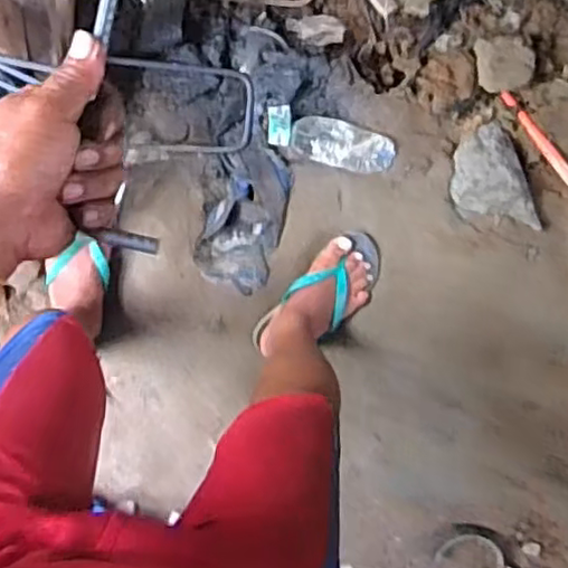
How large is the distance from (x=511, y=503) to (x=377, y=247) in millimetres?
504

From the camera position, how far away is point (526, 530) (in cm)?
131.8

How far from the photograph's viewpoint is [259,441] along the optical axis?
0.746 m

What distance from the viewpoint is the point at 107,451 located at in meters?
1.304

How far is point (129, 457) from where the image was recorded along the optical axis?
1.306m

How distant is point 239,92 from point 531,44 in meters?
0.477

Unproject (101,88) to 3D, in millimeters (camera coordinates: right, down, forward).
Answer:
(-106, -113, 414)

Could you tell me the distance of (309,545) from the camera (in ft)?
2.237

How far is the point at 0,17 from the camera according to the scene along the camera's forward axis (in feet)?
3.060

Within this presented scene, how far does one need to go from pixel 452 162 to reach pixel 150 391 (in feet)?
2.125

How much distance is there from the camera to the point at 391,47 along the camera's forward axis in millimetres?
1257

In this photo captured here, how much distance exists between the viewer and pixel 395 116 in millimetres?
1217

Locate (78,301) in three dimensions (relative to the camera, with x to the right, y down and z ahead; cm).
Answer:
(-33.0, 2.7, 117.3)

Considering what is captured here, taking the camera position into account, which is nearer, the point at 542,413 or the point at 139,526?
the point at 139,526

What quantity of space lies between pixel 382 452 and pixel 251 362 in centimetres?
27.4

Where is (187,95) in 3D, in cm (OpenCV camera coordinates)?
(-16.2, -31.6, 120.4)

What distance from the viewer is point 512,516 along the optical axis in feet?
4.323

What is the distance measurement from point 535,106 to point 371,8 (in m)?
0.325

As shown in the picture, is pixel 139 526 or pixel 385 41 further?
pixel 385 41

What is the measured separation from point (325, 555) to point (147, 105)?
0.799 m
